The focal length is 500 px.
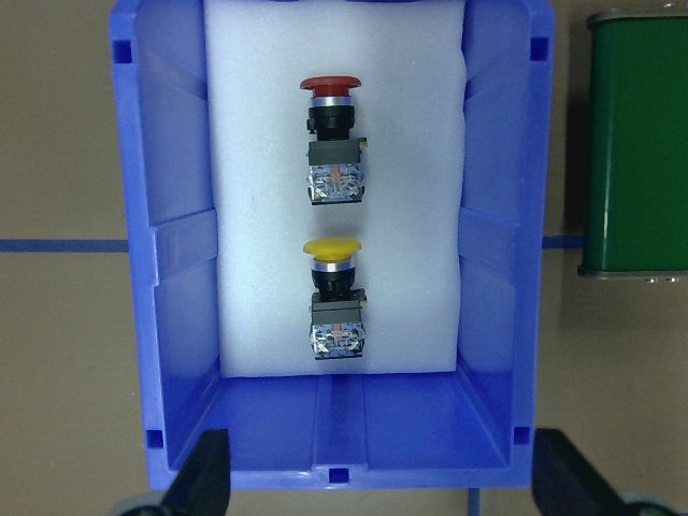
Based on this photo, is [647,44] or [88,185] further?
[88,185]

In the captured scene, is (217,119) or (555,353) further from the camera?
(555,353)

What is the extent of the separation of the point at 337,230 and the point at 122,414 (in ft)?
0.752

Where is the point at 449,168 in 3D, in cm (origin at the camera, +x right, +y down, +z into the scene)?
(7.1, -6.3, 34.4)

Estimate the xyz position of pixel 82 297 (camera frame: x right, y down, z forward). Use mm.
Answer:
(-203, 28, 382)

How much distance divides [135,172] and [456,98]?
0.211m

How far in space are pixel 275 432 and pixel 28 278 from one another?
0.762ft

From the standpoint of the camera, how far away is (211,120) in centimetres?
33.6

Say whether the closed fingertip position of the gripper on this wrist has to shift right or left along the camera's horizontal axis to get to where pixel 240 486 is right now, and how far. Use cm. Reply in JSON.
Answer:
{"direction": "left", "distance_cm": 7.0}

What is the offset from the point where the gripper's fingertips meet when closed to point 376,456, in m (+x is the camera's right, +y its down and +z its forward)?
(0.004, 0.051, 0.116)

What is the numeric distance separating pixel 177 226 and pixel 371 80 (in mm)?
161

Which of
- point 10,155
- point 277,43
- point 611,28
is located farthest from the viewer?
point 10,155

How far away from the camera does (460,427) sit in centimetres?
30.1

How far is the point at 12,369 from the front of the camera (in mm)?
390

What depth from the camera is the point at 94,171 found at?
36.6cm

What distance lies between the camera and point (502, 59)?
26.5 cm

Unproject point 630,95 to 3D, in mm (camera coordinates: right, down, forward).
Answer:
(170, -99, 299)

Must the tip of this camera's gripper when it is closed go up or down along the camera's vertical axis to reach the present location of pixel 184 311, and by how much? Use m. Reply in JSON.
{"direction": "up", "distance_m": 0.028}

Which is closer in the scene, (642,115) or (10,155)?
(642,115)

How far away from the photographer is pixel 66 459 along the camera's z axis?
40.3 centimetres

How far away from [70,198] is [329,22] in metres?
0.227

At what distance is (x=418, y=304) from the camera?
14.17 inches

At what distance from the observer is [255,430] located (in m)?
0.304

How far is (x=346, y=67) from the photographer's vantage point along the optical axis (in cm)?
33.2

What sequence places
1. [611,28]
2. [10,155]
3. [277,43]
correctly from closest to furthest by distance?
[611,28] < [277,43] < [10,155]

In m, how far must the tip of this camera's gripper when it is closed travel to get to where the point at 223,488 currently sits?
0.052

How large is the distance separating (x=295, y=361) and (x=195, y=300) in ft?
0.306
